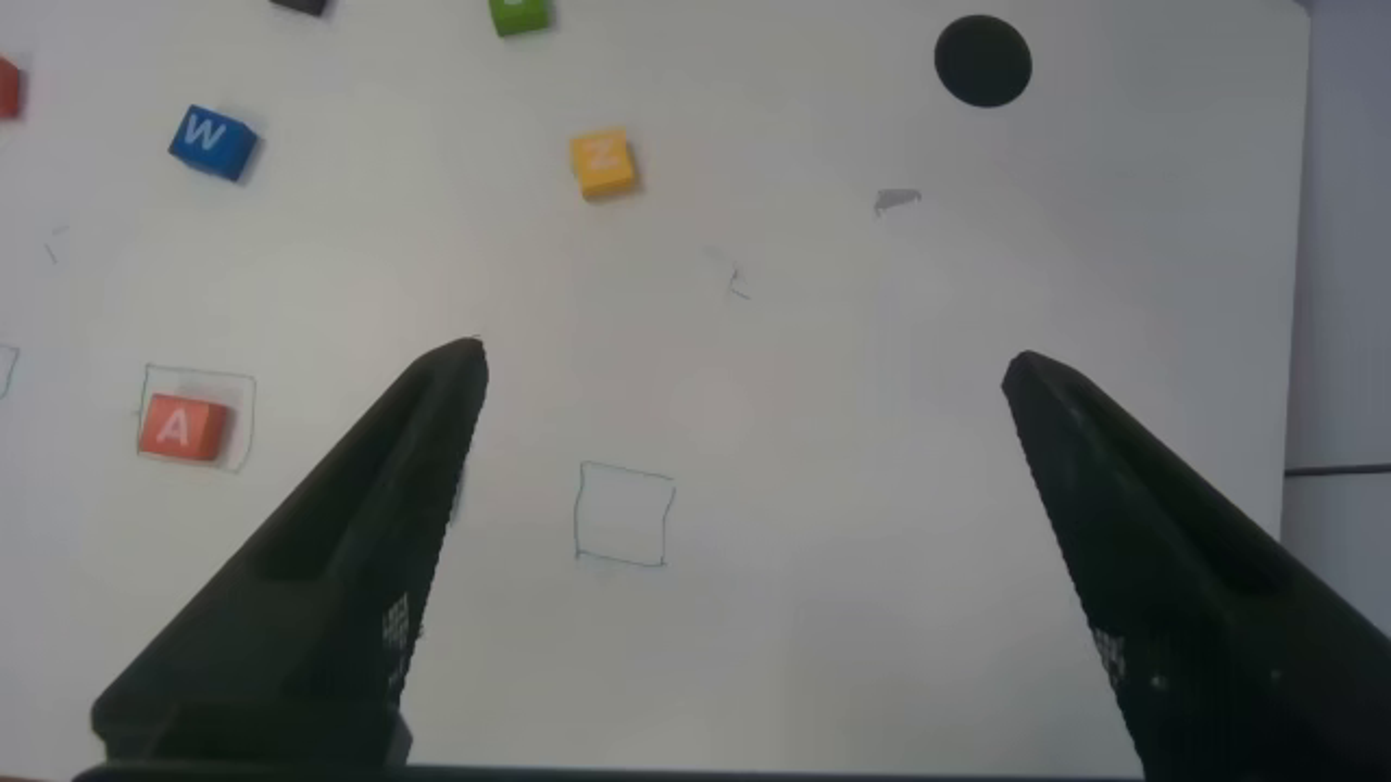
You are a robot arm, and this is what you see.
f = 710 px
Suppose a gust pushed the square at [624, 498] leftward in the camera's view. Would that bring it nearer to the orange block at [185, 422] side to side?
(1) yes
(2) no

1

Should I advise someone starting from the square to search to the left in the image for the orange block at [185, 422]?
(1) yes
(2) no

1

